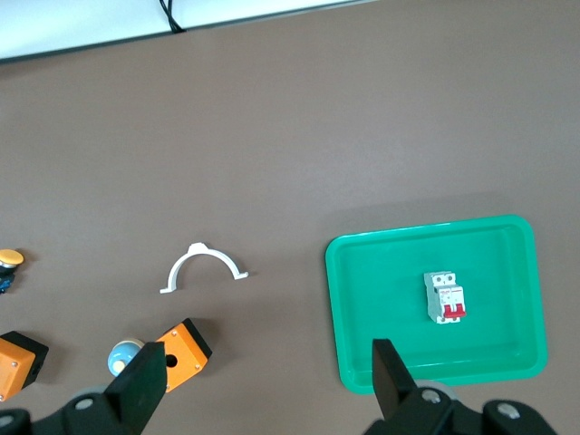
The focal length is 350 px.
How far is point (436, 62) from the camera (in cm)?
58.0
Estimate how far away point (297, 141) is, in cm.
59.5
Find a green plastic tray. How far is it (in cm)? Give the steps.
Pixel: (375, 269)
Edge pixels: (333, 318), (539, 293)
Apparent span = √((539 − 333)² + (318 − 293)²) = 208 px
Physical span ≈ 32.9 cm
Distance from the camera = focal length × physical span / apparent span = 350 × 32.9 / 208 = 55.4 cm
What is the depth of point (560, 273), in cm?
57.7
